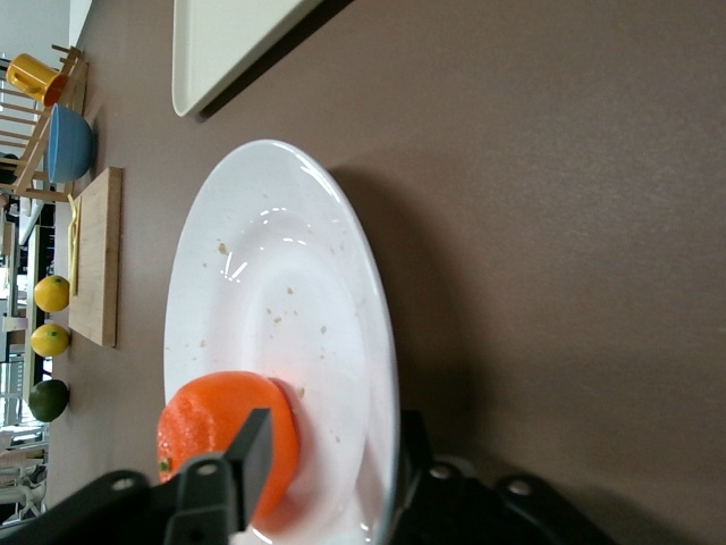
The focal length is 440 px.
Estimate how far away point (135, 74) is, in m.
0.55
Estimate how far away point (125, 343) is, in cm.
53.8
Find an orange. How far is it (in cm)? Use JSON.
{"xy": [200, 422], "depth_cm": 19.7}
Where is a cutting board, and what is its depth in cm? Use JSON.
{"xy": [92, 317], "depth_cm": 63.3}
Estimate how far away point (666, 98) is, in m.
0.11
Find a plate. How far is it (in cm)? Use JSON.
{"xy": [276, 292], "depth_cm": 24.6}
